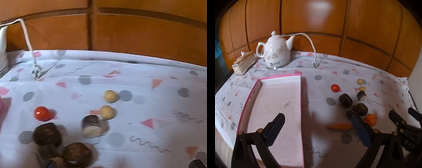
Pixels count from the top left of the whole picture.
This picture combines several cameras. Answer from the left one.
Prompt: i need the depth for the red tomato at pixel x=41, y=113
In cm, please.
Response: 26.9 centimetres

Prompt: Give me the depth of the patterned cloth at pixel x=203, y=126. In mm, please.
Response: 263 millimetres

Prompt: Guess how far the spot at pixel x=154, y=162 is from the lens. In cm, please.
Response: 20.8 centimetres

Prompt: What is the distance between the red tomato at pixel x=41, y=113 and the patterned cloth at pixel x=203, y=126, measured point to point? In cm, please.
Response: 31.4 centimetres

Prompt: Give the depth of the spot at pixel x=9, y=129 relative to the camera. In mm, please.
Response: 258 millimetres

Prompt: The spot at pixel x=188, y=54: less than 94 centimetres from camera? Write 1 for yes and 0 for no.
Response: 1

